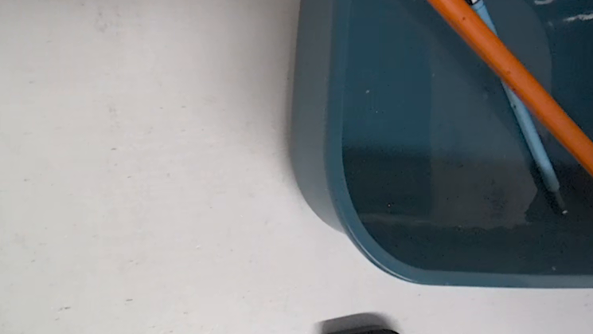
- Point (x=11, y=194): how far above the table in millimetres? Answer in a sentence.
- It's 0 mm up.
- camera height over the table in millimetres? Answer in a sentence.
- It's 233 mm up.
